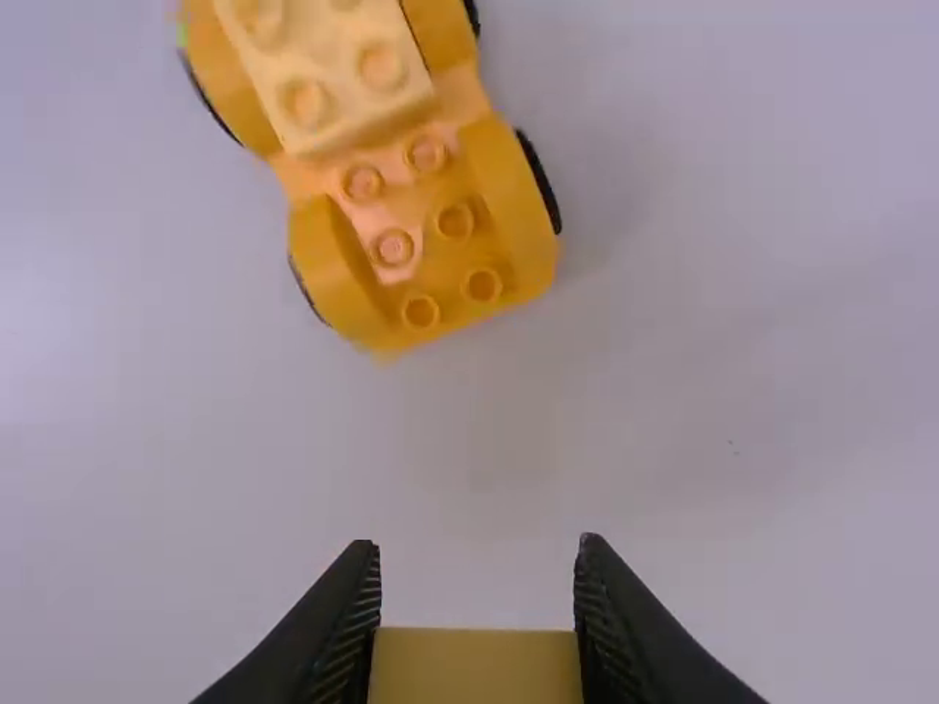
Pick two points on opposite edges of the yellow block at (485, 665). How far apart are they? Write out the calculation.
Real size ≈ 3.1 cm
Edges: (371, 665), (578, 665)
Apparent size = 578 − 371 = 207 px
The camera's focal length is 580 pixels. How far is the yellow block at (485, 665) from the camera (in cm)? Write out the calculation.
Distance = focal length × real size ÷ apparent size = 580 × 3.1 ÷ 207 = 8.7 cm
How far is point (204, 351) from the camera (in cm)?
15.9
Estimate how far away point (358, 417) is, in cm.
16.4
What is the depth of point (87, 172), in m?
0.146
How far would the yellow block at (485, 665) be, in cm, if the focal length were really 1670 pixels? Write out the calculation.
Distance = focal length × real size ÷ apparent size = 1670 × 3.1 ÷ 207 = 25.0 cm
